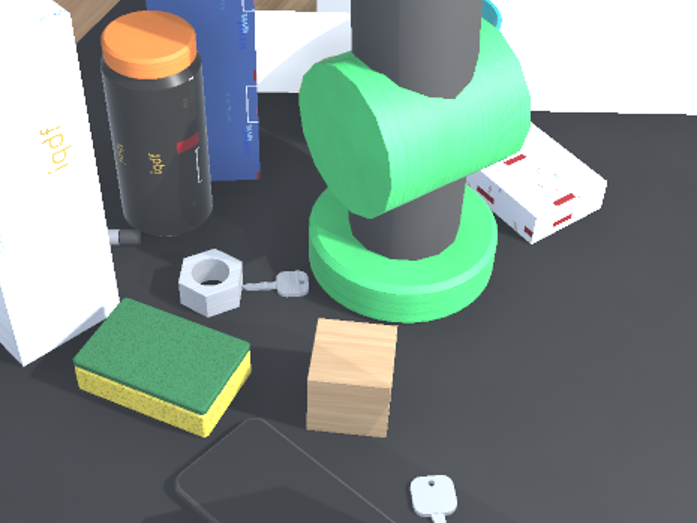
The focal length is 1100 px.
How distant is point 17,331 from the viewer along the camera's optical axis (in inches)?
26.37

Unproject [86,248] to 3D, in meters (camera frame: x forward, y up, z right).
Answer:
(0.672, 0.008, -0.158)

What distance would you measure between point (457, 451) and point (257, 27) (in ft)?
1.24

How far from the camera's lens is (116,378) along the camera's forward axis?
0.65 meters

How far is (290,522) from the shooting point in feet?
2.00

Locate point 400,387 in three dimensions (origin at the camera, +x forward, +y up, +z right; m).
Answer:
(0.689, -0.079, 0.033)

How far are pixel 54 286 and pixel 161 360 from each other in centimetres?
7.9

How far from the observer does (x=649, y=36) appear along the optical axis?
0.85 m

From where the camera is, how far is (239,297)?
729 mm

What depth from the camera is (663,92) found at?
886mm

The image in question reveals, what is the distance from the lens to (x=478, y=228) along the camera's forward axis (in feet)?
2.44

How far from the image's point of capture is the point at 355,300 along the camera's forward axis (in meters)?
0.72

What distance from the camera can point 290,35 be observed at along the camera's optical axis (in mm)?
855

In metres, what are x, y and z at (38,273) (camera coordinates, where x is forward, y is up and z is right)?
(0.655, -0.007, -0.182)
